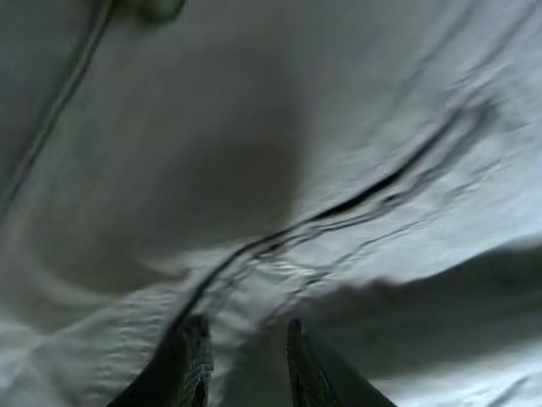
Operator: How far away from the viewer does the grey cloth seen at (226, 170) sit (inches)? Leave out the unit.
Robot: 3.8
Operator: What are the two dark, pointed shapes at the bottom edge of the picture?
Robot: They are the fingers of the gripper.
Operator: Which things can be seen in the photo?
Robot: Grey fabric with seams, two dark gripper fingers, and part of a dark greenish object at the top edge.
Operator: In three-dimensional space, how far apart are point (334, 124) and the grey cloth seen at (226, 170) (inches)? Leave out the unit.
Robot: 1.2
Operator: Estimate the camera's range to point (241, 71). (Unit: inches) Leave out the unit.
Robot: 3.3
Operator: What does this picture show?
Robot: A blurry close-up of wrinkled grey fabric with seams, with the dark tips of a gripper at the bottom edge.
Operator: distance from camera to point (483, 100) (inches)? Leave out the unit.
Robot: 4.1
